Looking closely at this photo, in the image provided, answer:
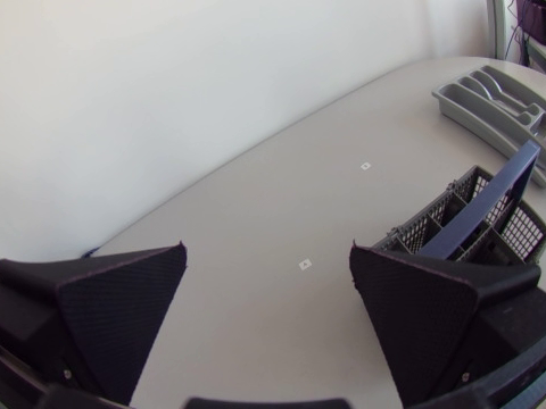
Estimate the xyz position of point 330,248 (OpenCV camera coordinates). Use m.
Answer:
(0.095, 0.073, 0.415)

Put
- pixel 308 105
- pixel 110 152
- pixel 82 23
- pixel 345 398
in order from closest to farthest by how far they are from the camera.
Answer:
pixel 345 398, pixel 82 23, pixel 110 152, pixel 308 105

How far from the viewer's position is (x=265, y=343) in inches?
13.77

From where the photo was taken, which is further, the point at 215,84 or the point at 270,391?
the point at 215,84

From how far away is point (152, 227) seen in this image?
626 millimetres

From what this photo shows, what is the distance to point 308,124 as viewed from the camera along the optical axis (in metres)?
0.66

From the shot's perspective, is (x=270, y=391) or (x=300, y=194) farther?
(x=300, y=194)

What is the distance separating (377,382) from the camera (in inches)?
10.13

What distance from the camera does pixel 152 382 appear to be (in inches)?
13.78

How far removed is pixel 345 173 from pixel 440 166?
0.650ft

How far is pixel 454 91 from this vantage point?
0.47 metres

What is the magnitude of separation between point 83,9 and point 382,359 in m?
0.81

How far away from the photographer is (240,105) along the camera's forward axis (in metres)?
0.60

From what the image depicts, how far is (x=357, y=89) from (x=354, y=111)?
0.13 metres

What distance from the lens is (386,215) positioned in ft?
1.35

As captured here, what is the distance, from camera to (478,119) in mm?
378

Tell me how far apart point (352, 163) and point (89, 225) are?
72.8 cm

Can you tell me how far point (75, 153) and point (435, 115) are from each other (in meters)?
0.88

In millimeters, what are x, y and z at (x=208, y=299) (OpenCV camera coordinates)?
(-114, 173, 434)

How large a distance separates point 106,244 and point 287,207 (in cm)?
56.8

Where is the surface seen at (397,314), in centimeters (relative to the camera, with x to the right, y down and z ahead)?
(4.0, 3.6, 7.0)

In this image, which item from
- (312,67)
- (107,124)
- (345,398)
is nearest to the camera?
(345,398)
